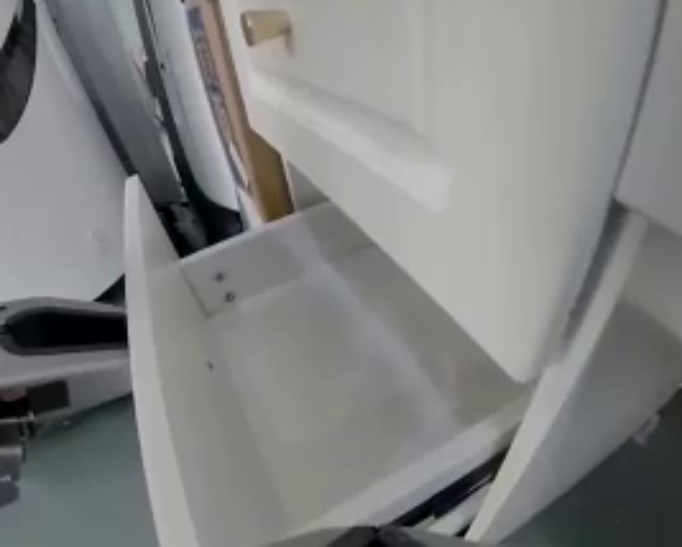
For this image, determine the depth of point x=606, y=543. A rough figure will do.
The depth is 43 cm.
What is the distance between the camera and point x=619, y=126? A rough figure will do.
7 cm.
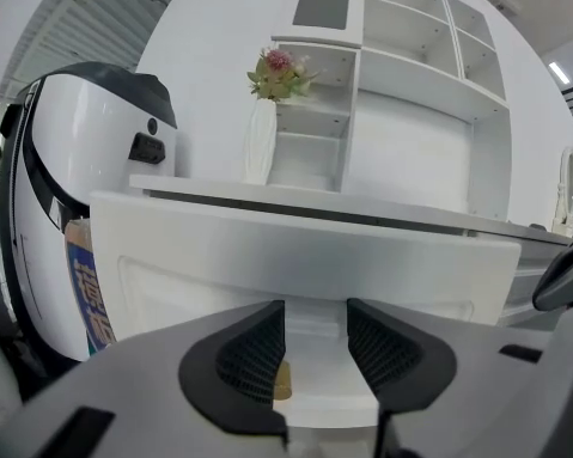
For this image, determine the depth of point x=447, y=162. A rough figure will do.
The depth is 60 cm.
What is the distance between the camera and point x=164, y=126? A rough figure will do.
54 cm.
